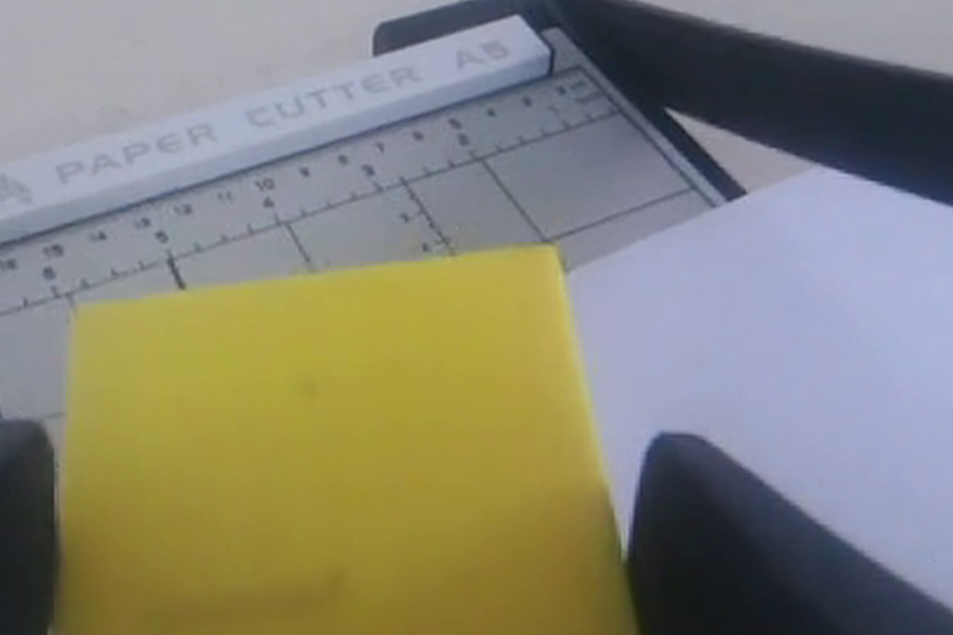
* **required lateral move for the grey gridded cutter board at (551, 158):** Right
* **end effector to the grey gridded cutter board axial:** 0.156 m
